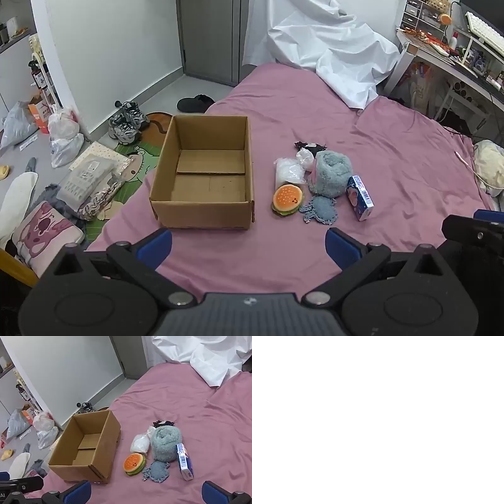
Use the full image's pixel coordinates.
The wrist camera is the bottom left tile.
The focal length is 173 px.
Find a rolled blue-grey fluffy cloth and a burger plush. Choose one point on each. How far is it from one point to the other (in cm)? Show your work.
Rolled blue-grey fluffy cloth: pixel (165, 442), depth ≈ 39.6 cm
Burger plush: pixel (134, 463), depth ≈ 43.1 cm
Offset in the image plane ≈ 9.1 cm
Depth offset = 43.1 − 39.6 = 3.5 cm
Distance = √(offset in the image plane² + depth offset²) = √(9.1² + 3.5²) = 9.7 cm
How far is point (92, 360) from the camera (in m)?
1.489
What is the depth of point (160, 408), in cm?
57.9
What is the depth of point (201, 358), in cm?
71.1
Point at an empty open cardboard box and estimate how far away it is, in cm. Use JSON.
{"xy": [85, 447], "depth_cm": 54.7}
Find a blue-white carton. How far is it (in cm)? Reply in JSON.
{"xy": [184, 461], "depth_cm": 35.4}
